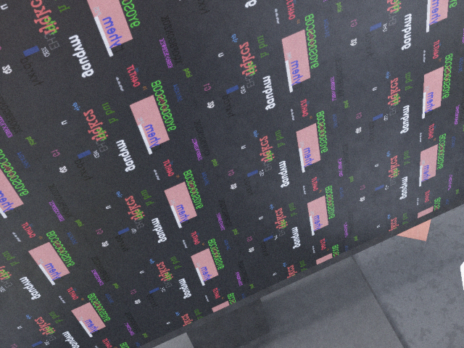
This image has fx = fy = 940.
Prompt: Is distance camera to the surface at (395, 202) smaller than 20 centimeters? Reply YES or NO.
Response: NO.

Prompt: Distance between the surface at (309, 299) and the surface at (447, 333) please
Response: 10.3 centimeters.

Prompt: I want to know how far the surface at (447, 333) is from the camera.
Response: 67.7 centimeters.

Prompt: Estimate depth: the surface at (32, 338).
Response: 53.2 centimeters.

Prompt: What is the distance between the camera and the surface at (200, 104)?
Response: 42.8 centimeters.

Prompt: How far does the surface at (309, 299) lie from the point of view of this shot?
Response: 69.5 centimeters.

